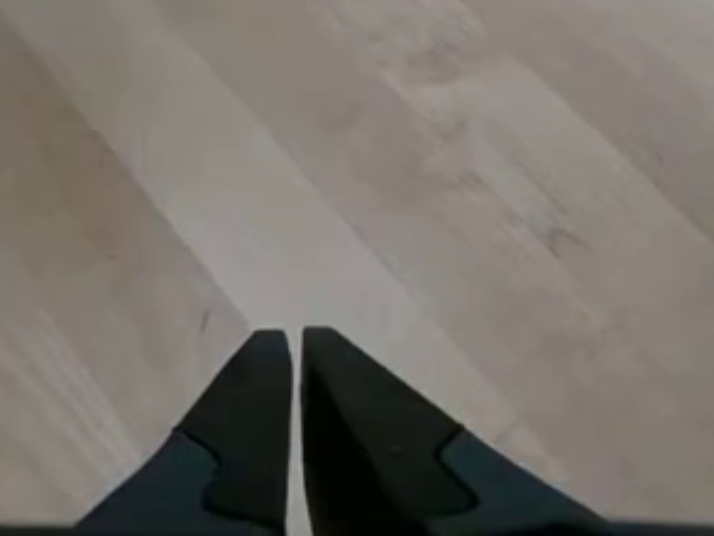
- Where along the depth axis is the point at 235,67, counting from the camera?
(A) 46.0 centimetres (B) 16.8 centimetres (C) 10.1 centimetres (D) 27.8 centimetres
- (D) 27.8 centimetres
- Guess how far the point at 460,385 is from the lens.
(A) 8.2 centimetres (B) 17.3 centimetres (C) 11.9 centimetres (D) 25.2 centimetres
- (D) 25.2 centimetres
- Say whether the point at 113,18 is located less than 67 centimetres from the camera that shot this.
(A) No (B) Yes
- (B) Yes
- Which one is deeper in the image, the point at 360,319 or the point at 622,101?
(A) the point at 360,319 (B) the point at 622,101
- (B) the point at 622,101
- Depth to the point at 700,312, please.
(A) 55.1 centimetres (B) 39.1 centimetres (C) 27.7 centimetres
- (C) 27.7 centimetres
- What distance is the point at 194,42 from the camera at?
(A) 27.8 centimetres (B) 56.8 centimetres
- (A) 27.8 centimetres
